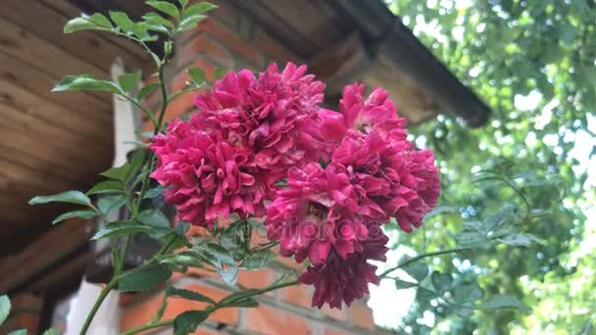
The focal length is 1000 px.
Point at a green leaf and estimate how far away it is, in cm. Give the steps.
Position in the image: (85, 84)
Endpoints: (57, 83), (119, 87)
Span in the image = sqrt((119 - 57)**2 + (87 - 83)**2) = 62 px
True span ~ 3.6 cm
Distance from the camera = focal length * true span / span in the image = 1000 * 3.6 / 62 = 58.1 cm
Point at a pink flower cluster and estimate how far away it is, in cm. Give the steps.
Position in the image: (300, 171)
Endpoints: (171, 122), (422, 216)
Span in the image = sqrt((422 - 171)**2 + (216 - 122)**2) = 268 px
True span ~ 14.0 cm
Distance from the camera = focal length * true span / span in the image = 1000 * 14.0 / 268 = 52.2 cm
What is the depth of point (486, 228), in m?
0.69
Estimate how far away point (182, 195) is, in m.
0.53
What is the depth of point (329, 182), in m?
0.50
